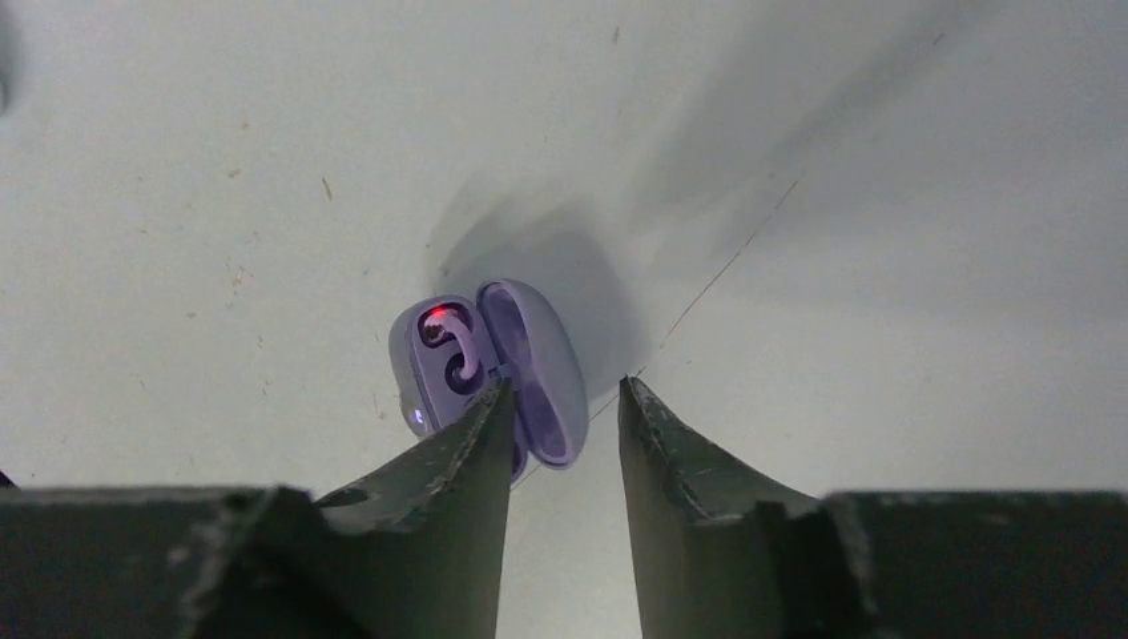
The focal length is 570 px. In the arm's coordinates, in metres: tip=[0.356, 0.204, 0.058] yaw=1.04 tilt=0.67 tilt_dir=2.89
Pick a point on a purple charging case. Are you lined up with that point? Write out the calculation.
Purple charging case: pixel (519, 336)
Where the gripper would land if lowered vertically: (594, 345)
Gap right in the image ≈ -0.019 m
Gap up in the image ≈ 0.007 m
Image right, in the arm's axes = (cos(yaw), sin(yaw)) = (cos(1.04), sin(1.04)) = (0.506, 0.862)
Image up, in the arm's axes = (-sin(yaw), cos(yaw)) = (-0.862, 0.506)
Move = gap right · image right + gap up · image up = -0.019 · (0.506, 0.862) + 0.007 · (-0.862, 0.506) = (-0.016, -0.013) m
Target = tip + move = (0.356, 0.204) + (-0.016, -0.013) = (0.340, 0.191) m
Distance to move = √((-0.016)² + (-0.013)²) = 0.021 m
Lined up (within 0.02 m)? 0.021 ≥ 0.02, so no
